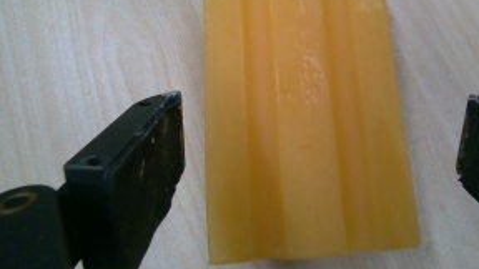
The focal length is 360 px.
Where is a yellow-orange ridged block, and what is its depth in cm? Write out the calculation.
Location: (308, 171)
Edges: (207, 118), (399, 105)
Size in the image = sqrt((399 - 207)^2 + (118 - 105)^2) = 192 px
Actual size ≈ 7.0 cm
Distance = focal length * actual size / size in the image = 360 * 7.0 / 192 = 13.1 cm
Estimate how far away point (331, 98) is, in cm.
13.2
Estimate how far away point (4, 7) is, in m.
0.168
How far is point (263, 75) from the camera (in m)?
0.133
